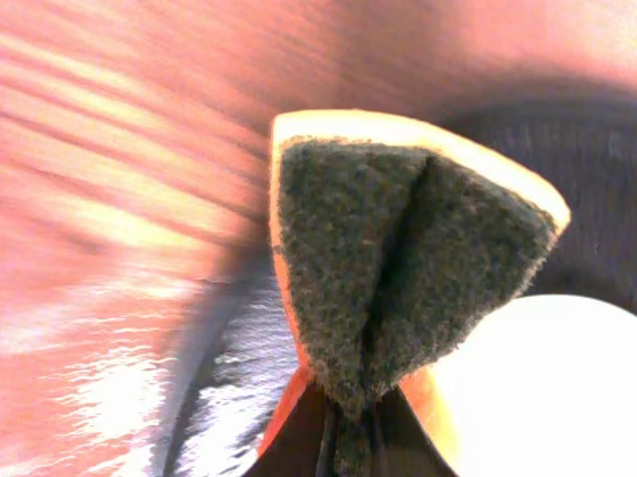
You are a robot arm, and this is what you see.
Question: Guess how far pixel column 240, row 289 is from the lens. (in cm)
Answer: Around 17.2 centimetres.

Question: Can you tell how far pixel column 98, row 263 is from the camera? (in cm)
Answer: Around 16.5 centimetres.

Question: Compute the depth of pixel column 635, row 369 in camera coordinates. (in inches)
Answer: Around 7.7 inches.

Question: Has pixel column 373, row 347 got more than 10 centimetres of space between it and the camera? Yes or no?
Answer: No.

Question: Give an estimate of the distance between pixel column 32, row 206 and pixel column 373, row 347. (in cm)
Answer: Around 14.1 centimetres.

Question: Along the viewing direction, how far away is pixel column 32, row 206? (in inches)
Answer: Around 6.3 inches.

